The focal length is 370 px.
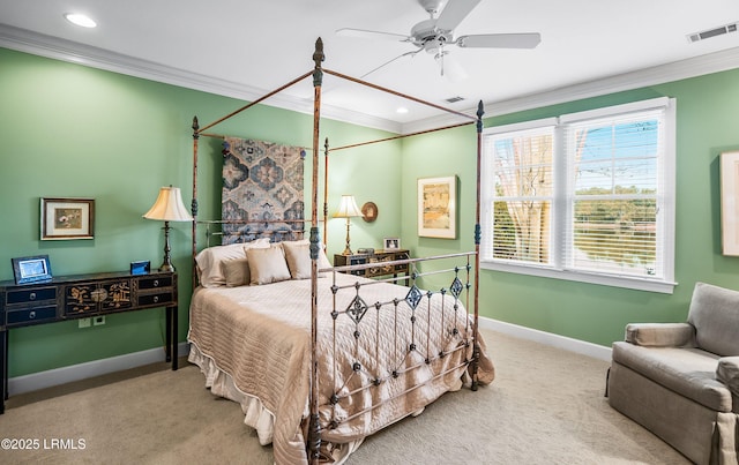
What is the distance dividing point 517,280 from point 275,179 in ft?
9.94

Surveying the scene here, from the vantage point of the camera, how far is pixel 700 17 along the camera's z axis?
2.52m

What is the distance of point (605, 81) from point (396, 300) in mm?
3110

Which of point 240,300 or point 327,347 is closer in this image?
point 327,347

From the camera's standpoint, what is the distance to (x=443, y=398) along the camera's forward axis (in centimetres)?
281

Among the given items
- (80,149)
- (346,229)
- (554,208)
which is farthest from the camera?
(346,229)

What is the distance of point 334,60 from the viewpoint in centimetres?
328

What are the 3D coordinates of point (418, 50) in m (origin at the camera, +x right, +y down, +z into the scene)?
(0.36, -1.35, 2.73)

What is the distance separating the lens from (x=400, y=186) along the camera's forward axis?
5.62m

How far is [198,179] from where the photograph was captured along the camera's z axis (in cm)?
374

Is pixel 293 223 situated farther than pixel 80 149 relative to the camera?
Yes

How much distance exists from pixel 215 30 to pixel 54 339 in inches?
110

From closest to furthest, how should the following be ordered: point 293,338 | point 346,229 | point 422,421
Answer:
point 293,338
point 422,421
point 346,229

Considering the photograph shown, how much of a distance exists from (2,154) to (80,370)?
6.01 feet

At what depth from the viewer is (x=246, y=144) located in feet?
12.8

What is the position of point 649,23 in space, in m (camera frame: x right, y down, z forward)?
(1.97, -1.47, 2.60)

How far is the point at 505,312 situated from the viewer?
14.5ft

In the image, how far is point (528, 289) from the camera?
4.23 metres

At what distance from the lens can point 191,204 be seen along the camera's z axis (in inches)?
145

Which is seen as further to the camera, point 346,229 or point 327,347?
point 346,229

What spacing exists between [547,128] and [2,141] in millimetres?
4953

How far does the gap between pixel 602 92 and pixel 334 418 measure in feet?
12.6

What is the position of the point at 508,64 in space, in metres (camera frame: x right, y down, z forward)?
(1.25, -1.52, 3.32)
